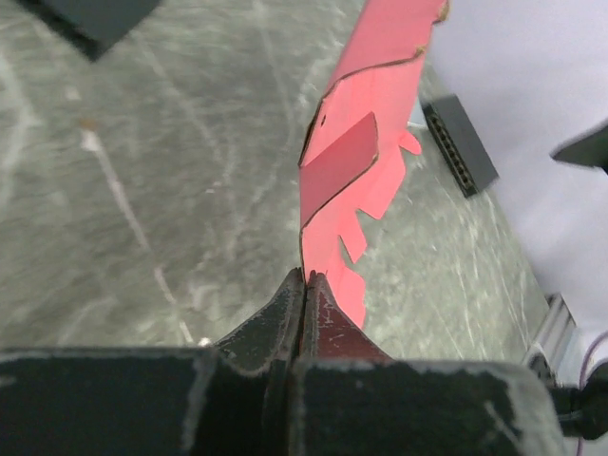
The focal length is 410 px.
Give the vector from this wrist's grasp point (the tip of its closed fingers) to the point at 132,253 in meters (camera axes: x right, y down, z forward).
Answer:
(-0.120, -0.001, 0.140)

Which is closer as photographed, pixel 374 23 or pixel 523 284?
pixel 374 23

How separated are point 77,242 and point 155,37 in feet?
0.651

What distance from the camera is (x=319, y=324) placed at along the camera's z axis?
0.093m

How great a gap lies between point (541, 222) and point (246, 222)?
1.908 feet

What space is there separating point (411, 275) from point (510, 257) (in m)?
0.283

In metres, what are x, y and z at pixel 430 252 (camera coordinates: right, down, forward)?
(0.163, 0.031, 0.517)

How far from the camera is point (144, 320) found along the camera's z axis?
27.9cm

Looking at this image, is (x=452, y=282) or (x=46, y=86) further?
(x=452, y=282)

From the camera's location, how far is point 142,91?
33.7cm

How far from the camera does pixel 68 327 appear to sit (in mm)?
251

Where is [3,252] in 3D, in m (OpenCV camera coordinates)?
(-0.173, 0.014, 0.244)

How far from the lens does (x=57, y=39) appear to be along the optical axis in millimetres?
307

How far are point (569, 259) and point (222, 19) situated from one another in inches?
26.82

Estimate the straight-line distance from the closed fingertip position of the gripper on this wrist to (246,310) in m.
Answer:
0.191

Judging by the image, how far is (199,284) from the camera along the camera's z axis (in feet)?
1.020

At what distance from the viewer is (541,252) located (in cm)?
71.0

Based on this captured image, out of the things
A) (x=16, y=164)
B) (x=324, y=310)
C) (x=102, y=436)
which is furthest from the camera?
(x=16, y=164)

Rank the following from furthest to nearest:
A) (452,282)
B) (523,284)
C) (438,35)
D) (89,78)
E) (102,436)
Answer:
1. (438,35)
2. (523,284)
3. (452,282)
4. (89,78)
5. (102,436)

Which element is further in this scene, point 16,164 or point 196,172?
point 196,172

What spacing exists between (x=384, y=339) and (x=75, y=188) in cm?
30.2

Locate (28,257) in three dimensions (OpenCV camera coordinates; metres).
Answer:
(-0.163, 0.018, 0.251)

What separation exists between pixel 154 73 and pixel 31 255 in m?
0.178

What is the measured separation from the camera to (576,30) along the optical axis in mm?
604

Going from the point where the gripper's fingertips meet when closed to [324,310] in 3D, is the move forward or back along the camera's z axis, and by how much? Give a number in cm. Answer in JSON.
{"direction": "back", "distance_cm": 4.6}

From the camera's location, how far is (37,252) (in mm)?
255

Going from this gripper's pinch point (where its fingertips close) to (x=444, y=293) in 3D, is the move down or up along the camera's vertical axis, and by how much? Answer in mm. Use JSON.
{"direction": "down", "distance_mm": 63}
